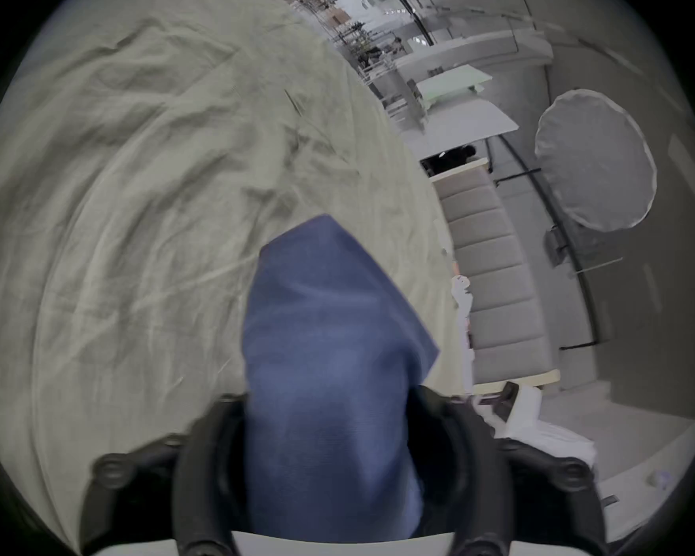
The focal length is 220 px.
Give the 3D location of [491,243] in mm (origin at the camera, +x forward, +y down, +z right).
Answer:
(905, -165, 667)

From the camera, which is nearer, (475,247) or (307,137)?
(307,137)

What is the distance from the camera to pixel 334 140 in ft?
0.783

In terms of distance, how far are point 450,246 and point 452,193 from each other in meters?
0.376

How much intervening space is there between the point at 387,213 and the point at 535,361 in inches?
35.14

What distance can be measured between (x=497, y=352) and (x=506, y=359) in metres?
0.048

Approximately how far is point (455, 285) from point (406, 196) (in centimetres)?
46.3

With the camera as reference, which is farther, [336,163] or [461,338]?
[461,338]

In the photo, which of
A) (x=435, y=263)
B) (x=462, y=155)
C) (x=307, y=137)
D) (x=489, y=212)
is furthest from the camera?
(x=462, y=155)

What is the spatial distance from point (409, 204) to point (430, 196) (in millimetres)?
515

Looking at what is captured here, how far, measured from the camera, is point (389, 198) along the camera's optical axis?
1.171 ft

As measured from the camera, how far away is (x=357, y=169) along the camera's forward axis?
10.74 inches

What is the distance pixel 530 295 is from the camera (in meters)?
0.752

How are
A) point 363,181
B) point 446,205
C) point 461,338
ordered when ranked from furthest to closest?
point 446,205 → point 461,338 → point 363,181

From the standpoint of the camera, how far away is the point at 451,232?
1.041 m

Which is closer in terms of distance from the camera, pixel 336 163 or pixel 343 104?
pixel 336 163

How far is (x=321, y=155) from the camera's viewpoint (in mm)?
207

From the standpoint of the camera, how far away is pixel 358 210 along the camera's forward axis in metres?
0.244

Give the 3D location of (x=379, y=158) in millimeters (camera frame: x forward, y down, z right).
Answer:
(386, -227, 61)

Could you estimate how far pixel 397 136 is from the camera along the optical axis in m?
0.710

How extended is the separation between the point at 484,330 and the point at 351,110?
91.7 centimetres

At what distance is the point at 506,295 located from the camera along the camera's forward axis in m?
0.810

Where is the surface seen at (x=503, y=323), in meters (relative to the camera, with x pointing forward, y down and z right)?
(0.787, 0.185, 0.655)
